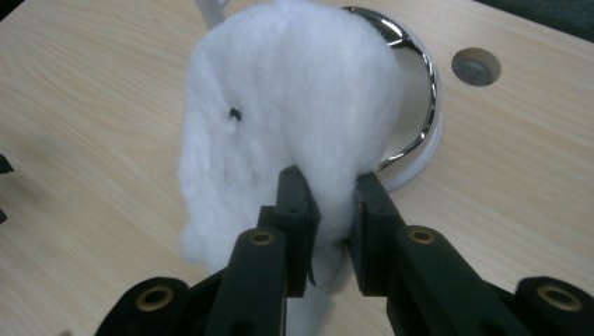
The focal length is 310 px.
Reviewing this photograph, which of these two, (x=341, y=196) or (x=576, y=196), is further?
(x=576, y=196)

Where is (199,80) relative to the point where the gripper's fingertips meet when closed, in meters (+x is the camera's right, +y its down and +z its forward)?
(-0.050, -0.044, 0.018)

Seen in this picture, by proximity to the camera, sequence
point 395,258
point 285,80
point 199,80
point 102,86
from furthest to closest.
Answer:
point 102,86 > point 199,80 > point 285,80 > point 395,258

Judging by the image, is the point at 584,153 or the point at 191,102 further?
the point at 584,153

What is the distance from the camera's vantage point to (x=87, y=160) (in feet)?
1.064

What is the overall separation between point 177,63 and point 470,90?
1.062 feet

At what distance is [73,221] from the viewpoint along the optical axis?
303 millimetres

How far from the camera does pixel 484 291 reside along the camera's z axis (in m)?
0.053

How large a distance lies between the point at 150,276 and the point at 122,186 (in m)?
0.097

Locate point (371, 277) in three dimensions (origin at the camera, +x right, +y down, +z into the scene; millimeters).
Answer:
(19, 28, 78)

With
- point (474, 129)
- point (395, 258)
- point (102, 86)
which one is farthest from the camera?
point (102, 86)

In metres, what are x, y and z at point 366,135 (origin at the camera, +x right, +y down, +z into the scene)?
(0.019, -0.009, 0.085)

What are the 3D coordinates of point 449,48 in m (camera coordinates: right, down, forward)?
(0.166, -0.130, 0.329)

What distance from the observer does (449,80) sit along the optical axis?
0.316 meters

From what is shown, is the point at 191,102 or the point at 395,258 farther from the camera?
the point at 191,102

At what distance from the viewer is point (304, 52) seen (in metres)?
0.086

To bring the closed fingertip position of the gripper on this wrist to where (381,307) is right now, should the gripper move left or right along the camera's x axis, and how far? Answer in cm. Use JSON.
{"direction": "right", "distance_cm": 6.2}

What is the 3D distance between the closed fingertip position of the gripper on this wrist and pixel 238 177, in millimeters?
34

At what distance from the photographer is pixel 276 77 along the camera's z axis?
0.306 ft

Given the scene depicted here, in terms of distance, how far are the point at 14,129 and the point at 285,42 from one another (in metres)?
0.409

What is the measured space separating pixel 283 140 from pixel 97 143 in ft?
1.032

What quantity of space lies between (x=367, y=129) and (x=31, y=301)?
35.6 cm

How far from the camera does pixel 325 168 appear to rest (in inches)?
3.44

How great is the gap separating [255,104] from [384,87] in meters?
0.043

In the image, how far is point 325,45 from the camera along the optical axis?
0.275ft

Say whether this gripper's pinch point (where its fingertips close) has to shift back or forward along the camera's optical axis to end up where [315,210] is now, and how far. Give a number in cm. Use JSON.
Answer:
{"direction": "back", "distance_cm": 2.3}

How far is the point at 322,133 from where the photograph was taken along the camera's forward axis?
87 mm
